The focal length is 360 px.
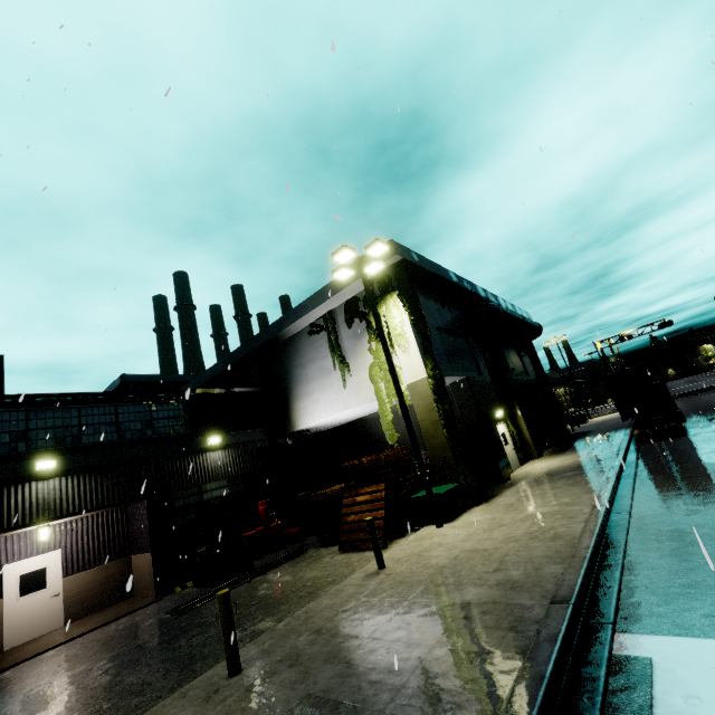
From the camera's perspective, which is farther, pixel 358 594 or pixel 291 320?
pixel 291 320

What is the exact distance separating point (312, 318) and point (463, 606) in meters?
14.4

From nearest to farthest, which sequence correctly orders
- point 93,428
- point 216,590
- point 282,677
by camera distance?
point 282,677 < point 216,590 < point 93,428

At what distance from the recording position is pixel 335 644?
576 centimetres

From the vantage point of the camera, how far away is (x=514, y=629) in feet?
15.8

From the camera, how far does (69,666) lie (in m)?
8.52

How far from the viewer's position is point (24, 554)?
40.1ft

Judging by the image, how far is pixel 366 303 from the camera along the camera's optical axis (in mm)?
16344

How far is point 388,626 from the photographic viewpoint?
5863 mm

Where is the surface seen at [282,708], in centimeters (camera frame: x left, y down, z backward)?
(95, 443, -450)

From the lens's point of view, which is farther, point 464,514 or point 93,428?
point 93,428

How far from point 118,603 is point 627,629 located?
16.3m

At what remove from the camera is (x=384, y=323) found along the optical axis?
595 inches

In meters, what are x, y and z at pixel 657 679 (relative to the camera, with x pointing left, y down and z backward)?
(-3.13, 3.36, -3.73)

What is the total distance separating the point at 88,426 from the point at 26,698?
814 centimetres

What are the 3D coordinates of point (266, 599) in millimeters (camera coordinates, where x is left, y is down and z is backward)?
(2402, 6380, -9430)

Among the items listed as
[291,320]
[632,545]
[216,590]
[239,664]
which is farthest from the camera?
[291,320]

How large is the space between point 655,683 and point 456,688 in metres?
2.02

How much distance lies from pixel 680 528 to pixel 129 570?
17.7 metres

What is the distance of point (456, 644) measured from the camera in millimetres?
4848

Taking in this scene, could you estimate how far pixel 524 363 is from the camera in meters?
28.0

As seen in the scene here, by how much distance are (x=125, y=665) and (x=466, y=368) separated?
16.7 m

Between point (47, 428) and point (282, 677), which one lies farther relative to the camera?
point (47, 428)
